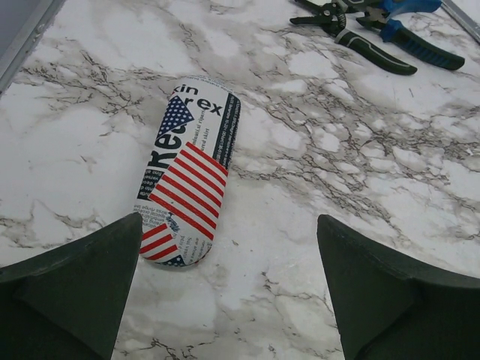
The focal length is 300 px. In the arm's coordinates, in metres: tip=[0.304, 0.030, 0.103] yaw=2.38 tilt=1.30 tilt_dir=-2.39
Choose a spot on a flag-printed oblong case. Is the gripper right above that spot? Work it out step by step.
Flag-printed oblong case: at (182, 189)
Going straight down, the gripper lands at: (210, 254)
Error right in the image ≈ -0.025 m
Error up in the image ≈ 0.037 m
Image right, in the arm's axes = (cos(yaw), sin(yaw)) = (cos(2.38), sin(2.38)) = (-0.724, 0.690)
Image up, in the arm's axes = (-sin(yaw), cos(yaw)) = (-0.690, -0.724)
Move = error right * image right + error up * image up = -0.025 * (-0.724, 0.690) + 0.037 * (-0.690, -0.724) = (-0.007, -0.044) m
Target = tip + move = (0.304, 0.030) + (-0.007, -0.044) = (0.297, -0.014) m
Distance to move = sqrt((-0.007)^2 + (-0.044)^2) = 0.045 m
Lined up (within 0.02 m)? 0.045 >= 0.02, so no
